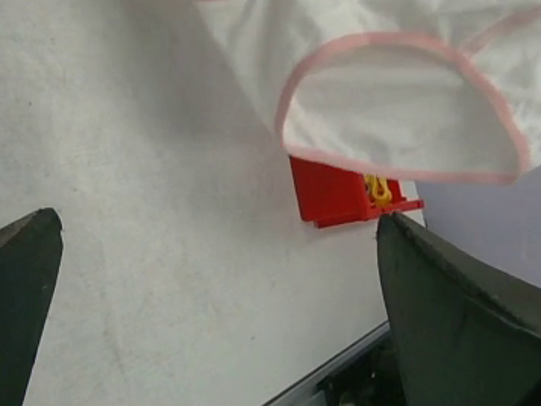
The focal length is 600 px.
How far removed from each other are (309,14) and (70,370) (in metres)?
0.265

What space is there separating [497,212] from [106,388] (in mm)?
641

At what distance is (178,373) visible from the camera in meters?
0.453

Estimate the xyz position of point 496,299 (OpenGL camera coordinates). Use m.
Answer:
(0.034, -0.014, -0.093)

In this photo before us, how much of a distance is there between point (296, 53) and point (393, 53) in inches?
2.24

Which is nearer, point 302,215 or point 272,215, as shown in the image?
point 272,215

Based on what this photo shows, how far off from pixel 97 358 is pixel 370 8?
28.3cm

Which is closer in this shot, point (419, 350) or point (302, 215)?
point (419, 350)

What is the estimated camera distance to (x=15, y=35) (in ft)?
1.252

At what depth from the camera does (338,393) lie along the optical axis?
23.52 inches

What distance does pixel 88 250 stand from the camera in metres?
0.405

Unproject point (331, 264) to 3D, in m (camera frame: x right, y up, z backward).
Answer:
(0.064, -0.064, -0.647)

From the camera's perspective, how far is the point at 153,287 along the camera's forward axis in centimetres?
44.6

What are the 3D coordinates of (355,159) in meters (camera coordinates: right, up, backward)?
(0.054, 0.028, -0.383)

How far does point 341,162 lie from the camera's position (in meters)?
0.385

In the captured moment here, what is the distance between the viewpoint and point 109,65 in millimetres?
443

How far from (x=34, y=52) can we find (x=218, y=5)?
0.135 m

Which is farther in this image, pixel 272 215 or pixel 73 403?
pixel 272 215

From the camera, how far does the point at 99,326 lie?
403mm

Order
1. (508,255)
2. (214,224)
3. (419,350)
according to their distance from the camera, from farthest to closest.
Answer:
1. (508,255)
2. (214,224)
3. (419,350)

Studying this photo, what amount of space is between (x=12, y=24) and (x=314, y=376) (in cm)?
41.2

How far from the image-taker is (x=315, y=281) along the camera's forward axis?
618 mm

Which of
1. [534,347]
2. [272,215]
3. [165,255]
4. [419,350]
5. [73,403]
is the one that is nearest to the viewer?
[534,347]
